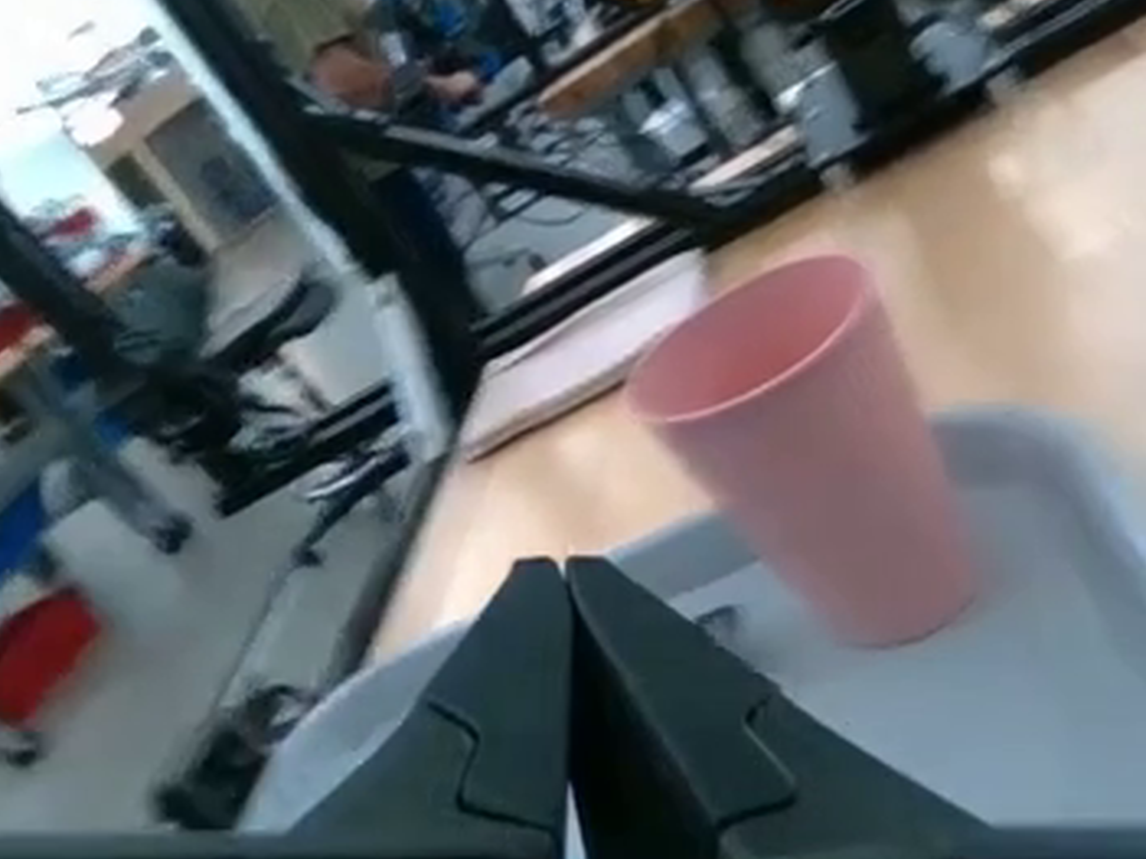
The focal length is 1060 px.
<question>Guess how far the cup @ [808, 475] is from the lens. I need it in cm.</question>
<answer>The depth is 29.8 cm.</answer>
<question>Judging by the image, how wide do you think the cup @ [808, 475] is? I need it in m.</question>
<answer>I'd say 0.064 m.</answer>
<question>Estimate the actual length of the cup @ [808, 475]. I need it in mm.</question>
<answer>Somewhere around 122 mm.</answer>
